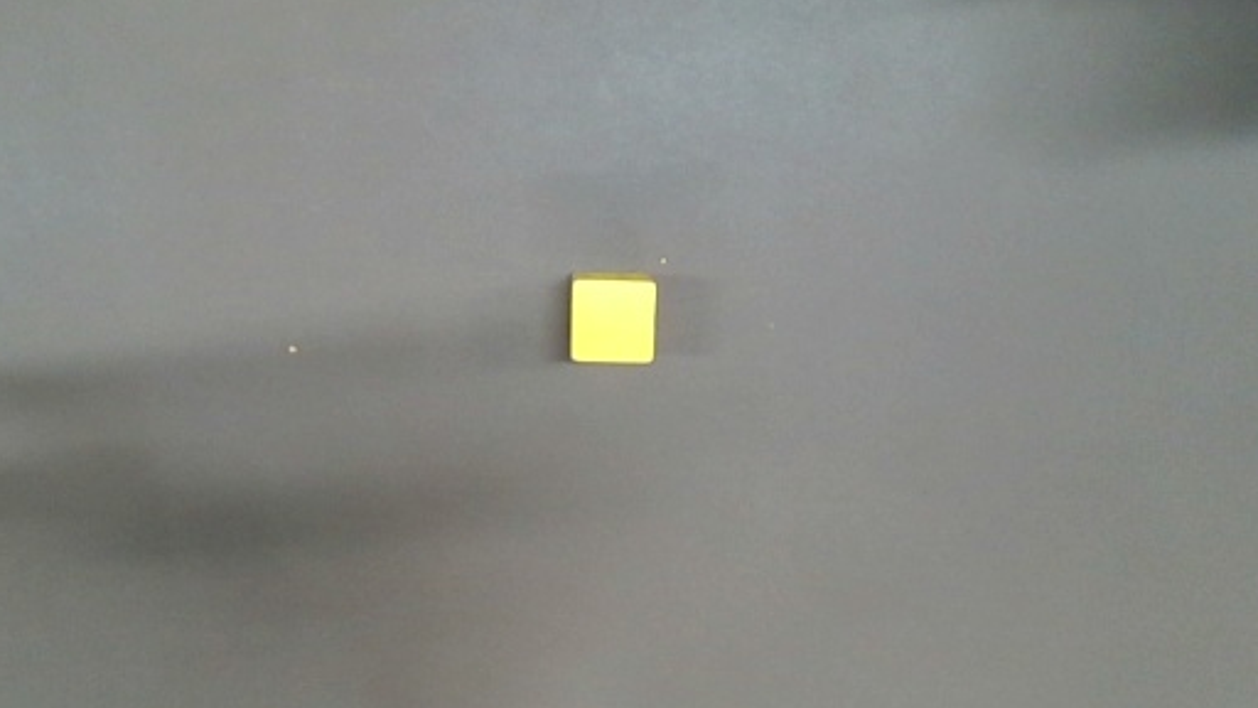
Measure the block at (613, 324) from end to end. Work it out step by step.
Real size ~ 5.2 cm
Edges: (613, 276), (613, 362)
Apparent size = 362 - 276 = 86 px
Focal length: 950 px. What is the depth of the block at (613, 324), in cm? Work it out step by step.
Distance from the camera = focal length * real size / apparent size = 950 * 5.2 / 86 = 57.4 cm
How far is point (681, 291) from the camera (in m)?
0.61
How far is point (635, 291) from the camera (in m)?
0.57
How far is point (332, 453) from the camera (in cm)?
64.5
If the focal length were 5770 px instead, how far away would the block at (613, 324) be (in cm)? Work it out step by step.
Distance from the camera = focal length * real size / apparent size = 5770 * 5.2 / 86 = 348.9 cm
